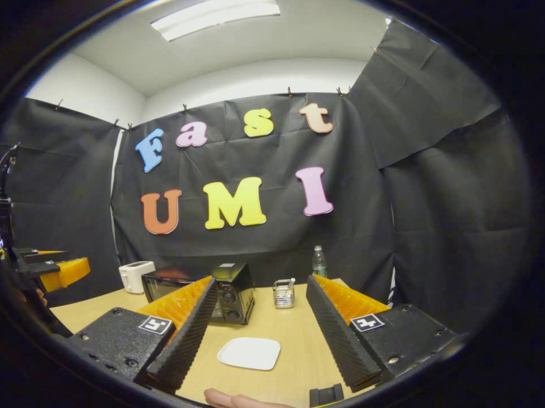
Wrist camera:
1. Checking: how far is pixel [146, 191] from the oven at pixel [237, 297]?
103.5 centimeters.
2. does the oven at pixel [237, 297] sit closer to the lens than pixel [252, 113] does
Yes.
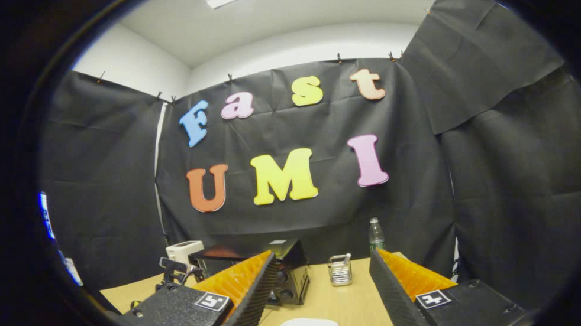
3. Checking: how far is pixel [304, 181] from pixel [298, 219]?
22.9 centimeters.
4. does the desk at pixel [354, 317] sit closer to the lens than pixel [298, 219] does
Yes.
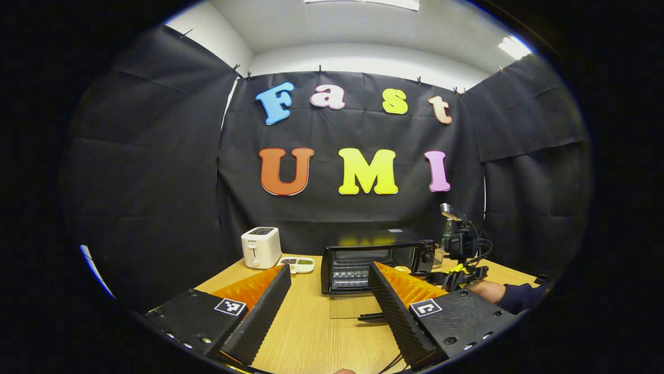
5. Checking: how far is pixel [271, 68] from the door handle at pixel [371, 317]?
175.8 centimeters.
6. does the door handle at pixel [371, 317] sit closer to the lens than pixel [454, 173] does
Yes.
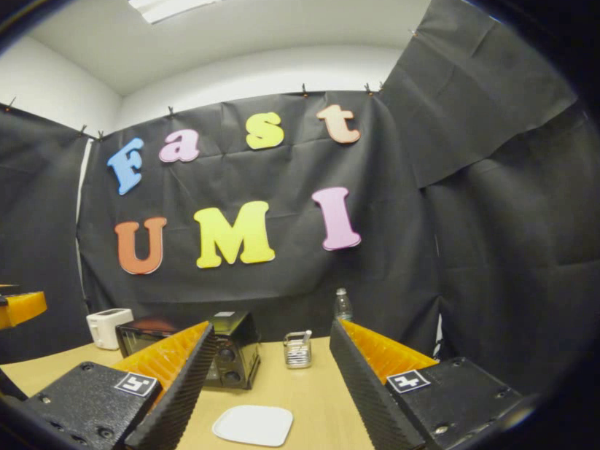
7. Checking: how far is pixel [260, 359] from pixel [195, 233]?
69.0 centimeters.
